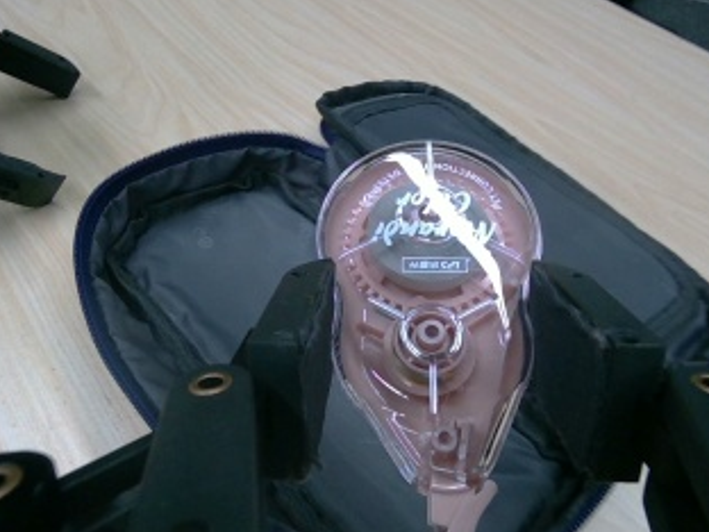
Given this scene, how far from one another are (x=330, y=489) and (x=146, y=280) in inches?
4.70

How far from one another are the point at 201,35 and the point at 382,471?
0.318m

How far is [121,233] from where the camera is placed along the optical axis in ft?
0.751

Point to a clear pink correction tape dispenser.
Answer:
[430, 323]

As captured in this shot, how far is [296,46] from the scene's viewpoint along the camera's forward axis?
35.0 cm

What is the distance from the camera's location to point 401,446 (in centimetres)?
8.4

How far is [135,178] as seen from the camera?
0.225 m

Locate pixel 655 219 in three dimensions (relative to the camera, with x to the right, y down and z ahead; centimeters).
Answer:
(16.8, -2.6, 26.4)

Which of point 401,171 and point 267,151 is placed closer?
point 401,171

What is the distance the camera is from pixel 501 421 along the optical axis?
8.3 cm

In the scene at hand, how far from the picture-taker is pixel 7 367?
0.221 meters

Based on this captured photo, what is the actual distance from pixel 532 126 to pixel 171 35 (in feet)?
0.850

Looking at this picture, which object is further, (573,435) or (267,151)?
(267,151)

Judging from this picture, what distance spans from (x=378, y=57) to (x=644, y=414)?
32.3 cm

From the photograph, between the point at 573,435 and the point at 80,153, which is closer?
the point at 573,435

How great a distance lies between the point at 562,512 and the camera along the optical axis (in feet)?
0.597

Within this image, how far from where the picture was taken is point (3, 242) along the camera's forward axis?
0.846 ft

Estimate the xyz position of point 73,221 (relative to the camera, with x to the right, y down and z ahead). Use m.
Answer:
(-0.145, -0.023, 0.266)
